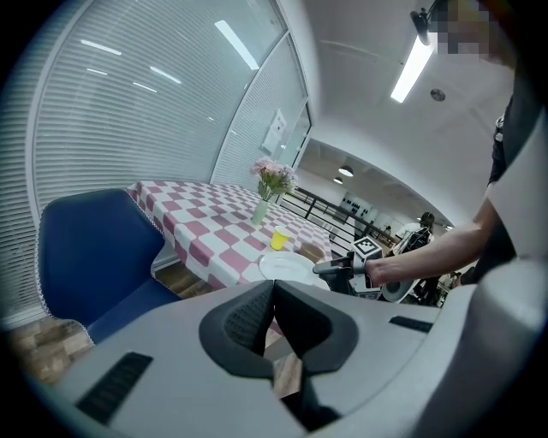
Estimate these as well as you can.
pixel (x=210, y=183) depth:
100 cm
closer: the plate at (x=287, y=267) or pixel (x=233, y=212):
the plate at (x=287, y=267)
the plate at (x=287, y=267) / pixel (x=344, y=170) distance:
389 cm
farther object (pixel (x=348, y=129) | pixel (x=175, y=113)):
pixel (x=348, y=129)
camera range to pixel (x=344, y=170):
341 cm
